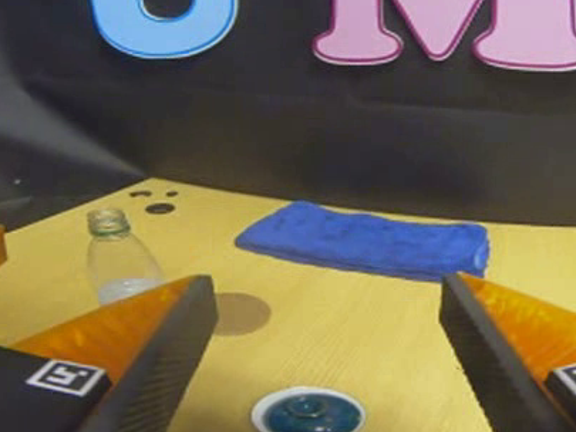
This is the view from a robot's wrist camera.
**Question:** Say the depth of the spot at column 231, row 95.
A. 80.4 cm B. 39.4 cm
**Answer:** A.

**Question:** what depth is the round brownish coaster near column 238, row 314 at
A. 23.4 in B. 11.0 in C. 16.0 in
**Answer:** A.

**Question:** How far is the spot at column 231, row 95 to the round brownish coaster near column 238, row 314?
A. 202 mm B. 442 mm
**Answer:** B.

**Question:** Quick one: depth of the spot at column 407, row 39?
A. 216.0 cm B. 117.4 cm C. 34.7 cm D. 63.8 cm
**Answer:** D.

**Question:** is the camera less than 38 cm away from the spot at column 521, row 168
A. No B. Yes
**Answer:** A.

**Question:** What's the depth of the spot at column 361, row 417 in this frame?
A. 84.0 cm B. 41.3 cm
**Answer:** B.

